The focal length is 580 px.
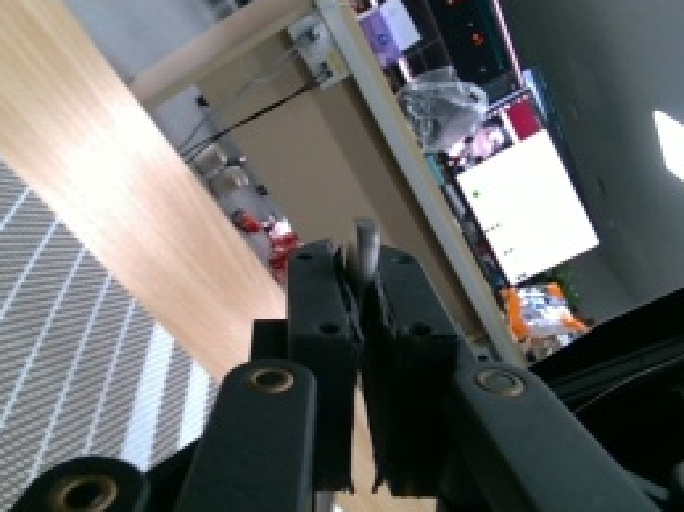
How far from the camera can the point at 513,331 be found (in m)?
2.219

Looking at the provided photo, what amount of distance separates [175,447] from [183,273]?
0.081m

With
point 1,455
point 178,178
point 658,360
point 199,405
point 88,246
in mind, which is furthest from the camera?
point 658,360

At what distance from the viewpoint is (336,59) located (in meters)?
1.421

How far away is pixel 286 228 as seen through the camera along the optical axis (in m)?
2.691

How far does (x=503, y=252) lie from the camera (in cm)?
219.6

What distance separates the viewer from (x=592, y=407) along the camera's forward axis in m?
1.474

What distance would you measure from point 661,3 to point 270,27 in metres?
2.094

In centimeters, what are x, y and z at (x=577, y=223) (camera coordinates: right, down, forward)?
(85.2, -12.0, 216.6)

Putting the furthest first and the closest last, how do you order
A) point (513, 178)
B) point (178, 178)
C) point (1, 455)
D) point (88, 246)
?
point (513, 178)
point (178, 178)
point (88, 246)
point (1, 455)

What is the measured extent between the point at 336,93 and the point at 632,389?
1034 mm

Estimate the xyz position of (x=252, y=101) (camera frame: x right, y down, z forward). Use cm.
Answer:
(-23.6, -40.1, 147.7)

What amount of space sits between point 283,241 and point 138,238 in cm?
237.4

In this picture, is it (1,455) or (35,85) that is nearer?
(1,455)

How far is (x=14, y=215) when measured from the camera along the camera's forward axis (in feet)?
0.529

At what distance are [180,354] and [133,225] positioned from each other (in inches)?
2.15

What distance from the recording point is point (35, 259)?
0.530 feet

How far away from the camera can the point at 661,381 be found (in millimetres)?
1432

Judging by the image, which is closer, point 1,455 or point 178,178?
point 1,455

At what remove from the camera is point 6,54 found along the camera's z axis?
19.2 cm

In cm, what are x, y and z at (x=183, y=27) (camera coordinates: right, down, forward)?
(-77.1, -110.5, 272.4)

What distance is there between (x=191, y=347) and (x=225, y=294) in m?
0.053

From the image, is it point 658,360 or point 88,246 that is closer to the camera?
point 88,246
